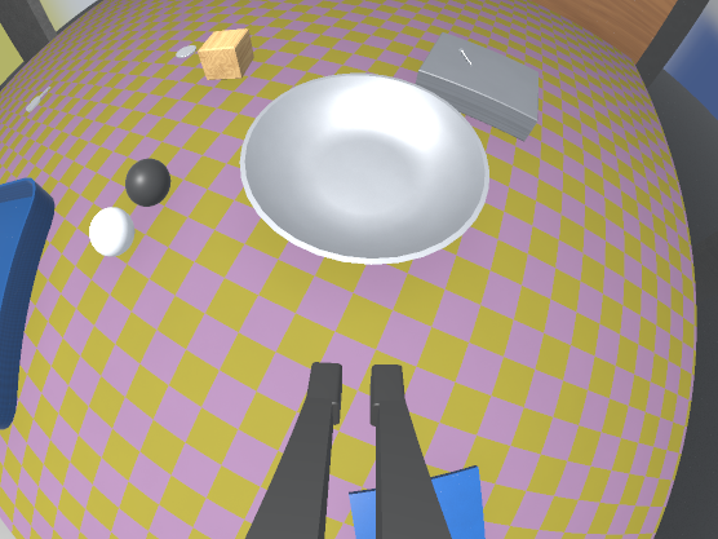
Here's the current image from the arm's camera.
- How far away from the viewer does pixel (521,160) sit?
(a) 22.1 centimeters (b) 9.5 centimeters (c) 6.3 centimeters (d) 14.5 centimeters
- (a)
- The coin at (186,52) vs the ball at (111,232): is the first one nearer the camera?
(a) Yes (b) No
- (b)
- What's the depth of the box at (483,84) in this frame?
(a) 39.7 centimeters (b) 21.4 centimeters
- (b)
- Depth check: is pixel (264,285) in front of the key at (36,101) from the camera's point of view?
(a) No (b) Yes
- (b)
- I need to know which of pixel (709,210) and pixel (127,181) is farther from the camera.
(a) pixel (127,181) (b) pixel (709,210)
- (b)
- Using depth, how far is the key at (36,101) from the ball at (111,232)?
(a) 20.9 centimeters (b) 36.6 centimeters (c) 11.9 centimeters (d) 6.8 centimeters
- (b)
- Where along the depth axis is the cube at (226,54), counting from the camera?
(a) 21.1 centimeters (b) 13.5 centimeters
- (a)
